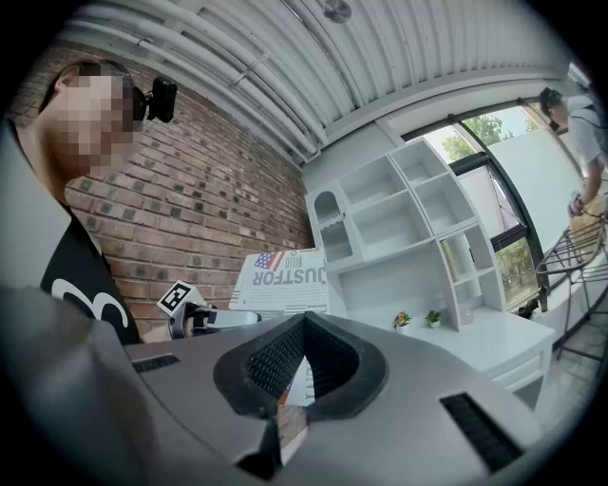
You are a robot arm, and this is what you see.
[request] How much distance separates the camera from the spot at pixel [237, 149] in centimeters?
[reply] Maybe 82.9cm.
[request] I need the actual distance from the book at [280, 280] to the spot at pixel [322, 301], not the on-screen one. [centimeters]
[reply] Approximately 8.2cm.
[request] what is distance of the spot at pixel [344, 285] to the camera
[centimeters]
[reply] It's roughly 108.7cm from the lens.
